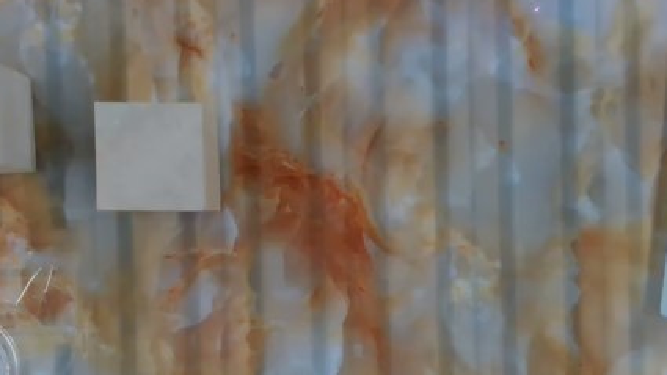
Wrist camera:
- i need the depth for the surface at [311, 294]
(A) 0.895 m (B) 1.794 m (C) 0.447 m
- C
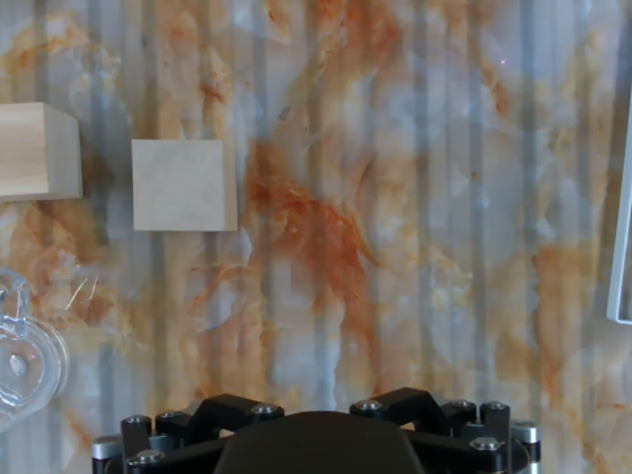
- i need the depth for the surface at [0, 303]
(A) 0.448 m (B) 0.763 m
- A
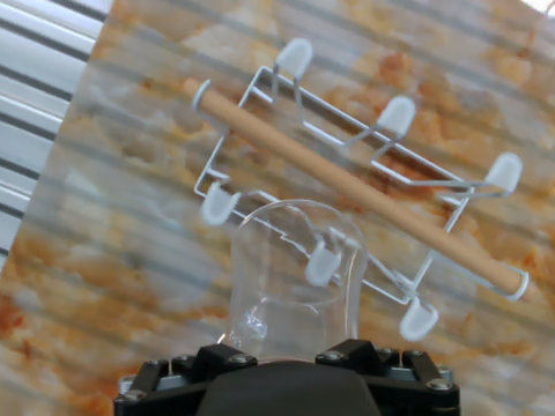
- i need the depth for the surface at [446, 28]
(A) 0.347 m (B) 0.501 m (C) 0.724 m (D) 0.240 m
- B
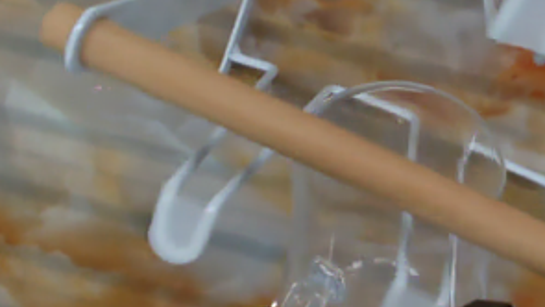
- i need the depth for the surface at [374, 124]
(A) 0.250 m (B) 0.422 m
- B
